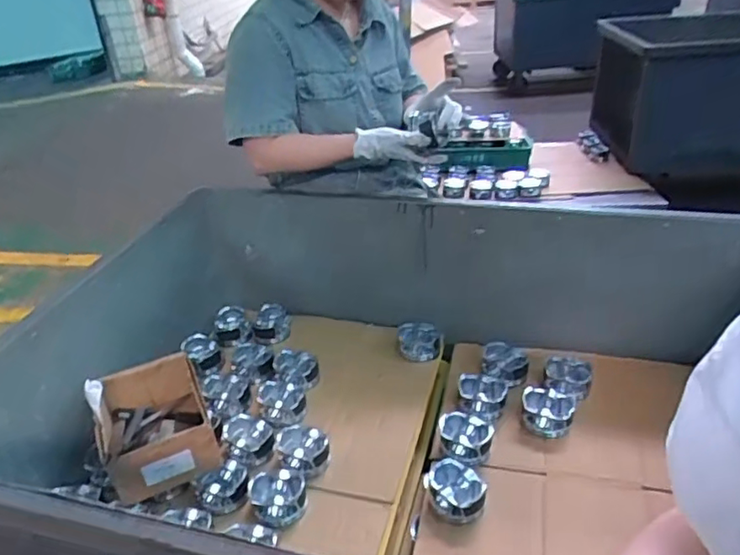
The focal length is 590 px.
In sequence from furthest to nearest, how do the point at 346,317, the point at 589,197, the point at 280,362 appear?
the point at 589,197 > the point at 346,317 > the point at 280,362

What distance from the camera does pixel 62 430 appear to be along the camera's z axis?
89.1 cm

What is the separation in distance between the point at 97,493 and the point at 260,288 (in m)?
0.483

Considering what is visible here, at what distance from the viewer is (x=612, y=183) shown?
7.155 feet

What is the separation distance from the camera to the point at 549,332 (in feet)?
3.622

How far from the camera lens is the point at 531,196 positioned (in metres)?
2.113

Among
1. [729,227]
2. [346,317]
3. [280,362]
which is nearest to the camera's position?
[729,227]

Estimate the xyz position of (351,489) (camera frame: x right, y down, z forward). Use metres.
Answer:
(-0.028, 0.328, 0.916)

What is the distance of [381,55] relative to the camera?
110.8 cm

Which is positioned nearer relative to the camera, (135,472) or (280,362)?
(135,472)

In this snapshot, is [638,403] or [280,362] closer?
[638,403]

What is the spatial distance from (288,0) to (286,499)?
0.800m

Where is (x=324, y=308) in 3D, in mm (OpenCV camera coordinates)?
(-95, 64, 1229)

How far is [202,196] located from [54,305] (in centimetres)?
31.7

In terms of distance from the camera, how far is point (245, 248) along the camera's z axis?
46.47 inches

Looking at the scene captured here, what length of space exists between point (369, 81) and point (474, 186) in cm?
111.2

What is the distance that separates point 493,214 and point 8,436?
787 millimetres

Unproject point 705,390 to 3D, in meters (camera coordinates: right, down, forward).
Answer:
(0.186, 0.063, 0.330)

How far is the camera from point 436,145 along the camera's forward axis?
1.032m

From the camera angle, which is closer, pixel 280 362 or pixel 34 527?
pixel 34 527

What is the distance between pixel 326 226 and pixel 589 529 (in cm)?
65.6

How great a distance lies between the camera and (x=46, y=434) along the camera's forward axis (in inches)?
33.50

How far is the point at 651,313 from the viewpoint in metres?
1.038
